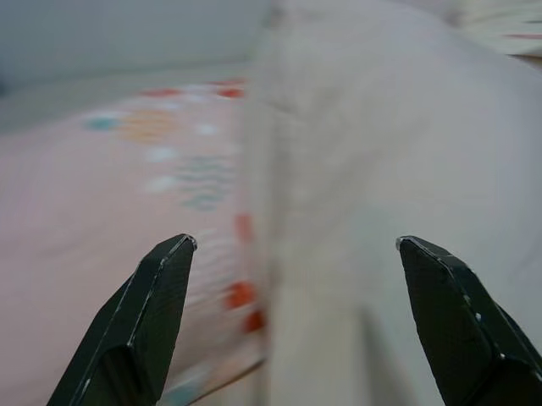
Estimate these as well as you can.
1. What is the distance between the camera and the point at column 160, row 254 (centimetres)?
9.1
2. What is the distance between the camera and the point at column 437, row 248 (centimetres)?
9.8
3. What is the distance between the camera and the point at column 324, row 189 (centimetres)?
23.4
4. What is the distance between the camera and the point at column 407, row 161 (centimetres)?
21.9
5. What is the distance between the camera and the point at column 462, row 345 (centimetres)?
7.6
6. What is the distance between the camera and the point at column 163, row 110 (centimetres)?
40.2
